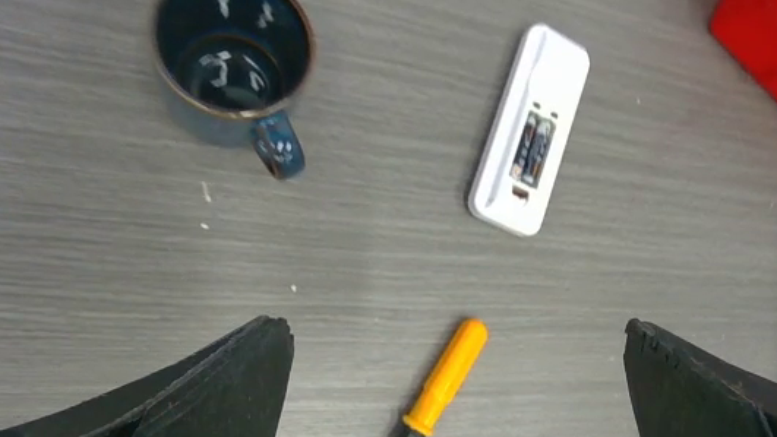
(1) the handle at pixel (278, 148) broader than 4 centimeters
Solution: no
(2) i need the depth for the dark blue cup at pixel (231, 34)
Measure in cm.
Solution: 26.4 centimeters
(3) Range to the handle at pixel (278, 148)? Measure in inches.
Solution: 9.6 inches
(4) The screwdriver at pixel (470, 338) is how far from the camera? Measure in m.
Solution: 0.340 meters
